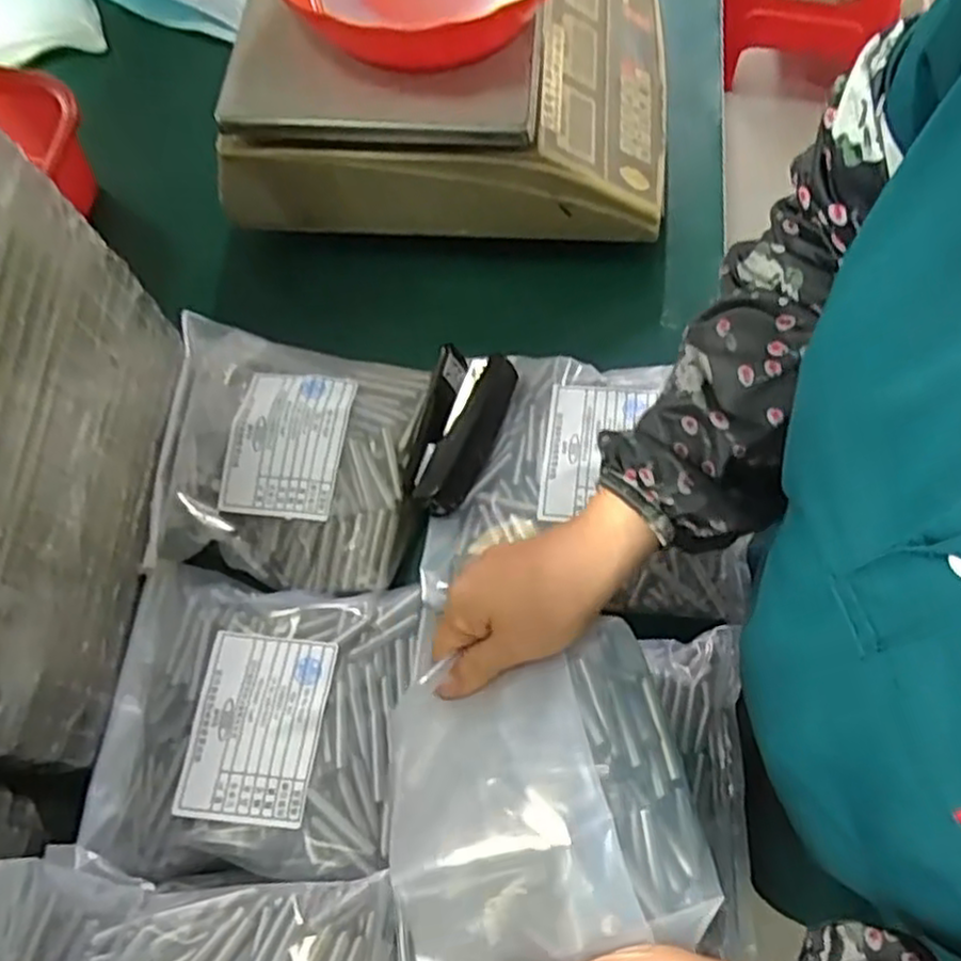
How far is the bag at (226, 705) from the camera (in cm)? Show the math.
Edges: (94, 763), (389, 761)
Actual size ≈ 16.6 cm
Size in the image = √((389 − 94)² + (763 − 761)²) = 295 px
Focal length ≈ 750 px
Distance from the camera = focal length × actual size ÷ size in the image = 750 × 16.6 ÷ 295 = 42.2 cm
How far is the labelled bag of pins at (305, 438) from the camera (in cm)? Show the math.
Edges: (309, 351), (267, 590)
Actual size ≈ 15.3 cm
Size in the image = √((309 − 267)² + (590 − 351)²) = 243 px
Distance from the camera = focal length × actual size ÷ size in the image = 750 × 15.3 ÷ 243 = 47.2 cm
